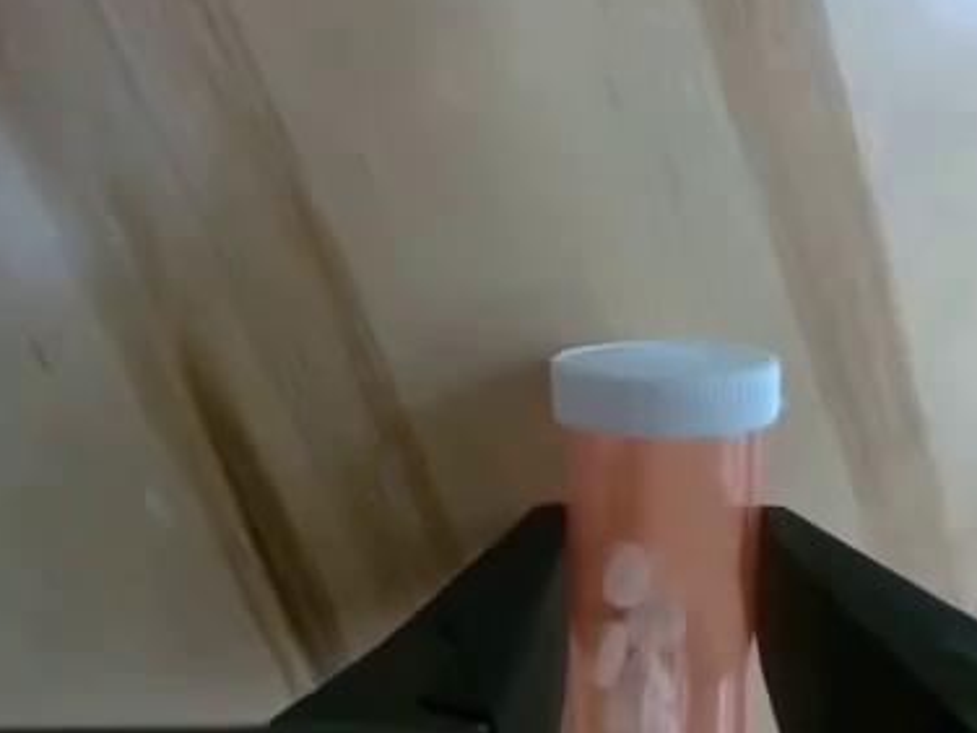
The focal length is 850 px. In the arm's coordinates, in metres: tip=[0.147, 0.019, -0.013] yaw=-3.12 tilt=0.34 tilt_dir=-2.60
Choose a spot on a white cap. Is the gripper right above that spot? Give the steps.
White cap: pixel (669, 393)
Spot straight below the gripper: (677, 549)
Error right in the image ≈ -0.007 m
Error up in the image ≈ 0.022 m
Image right, in the arm's axes = (cos(yaw), sin(yaw)) = (cos(-3.12), sin(-3.12)) = (-1.000, -0.022)
Image up, in the arm's axes = (-sin(yaw), cos(yaw)) = (0.022, -1.000)
Move = error right × image right + error up × image up = -0.007 × (-1.000, -0.022) + 0.022 × (0.022, -1.000) = (0.007, -0.022) m
New position = tip + move = (0.147, 0.019) + (0.007, -0.022) = (0.154, -0.003) m
Length of the move = √(0.007² + (-0.022)²) = 0.023 m
Lined up (within 0.02 m)? 0.023 ≥ 0.02, so no
